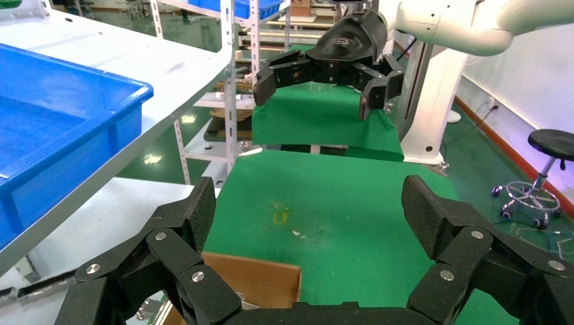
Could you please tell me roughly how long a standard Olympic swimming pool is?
50 metres

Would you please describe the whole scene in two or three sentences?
An open black gripper reaches over a green surface, with an open brown box near the bottom and a blue bin on a white shelf to the left. Farther back, a white robot arm holds another black gripper in front of white shelving. A black stool on wheels stands on the green floor to the right.

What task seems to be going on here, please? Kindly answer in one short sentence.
It isn't clear, as the gripper at the front is open and holding nothing.

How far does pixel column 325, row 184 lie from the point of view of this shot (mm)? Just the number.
769

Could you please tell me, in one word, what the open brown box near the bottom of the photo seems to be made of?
Cardboard

